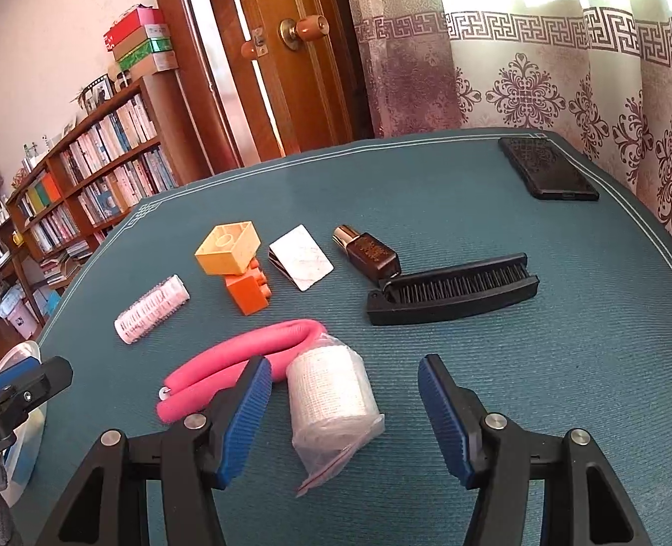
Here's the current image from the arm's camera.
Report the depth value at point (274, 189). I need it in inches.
14.7 in
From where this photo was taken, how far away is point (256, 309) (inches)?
8.1 in
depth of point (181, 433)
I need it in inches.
2.6 in
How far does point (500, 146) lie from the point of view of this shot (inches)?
13.1 in
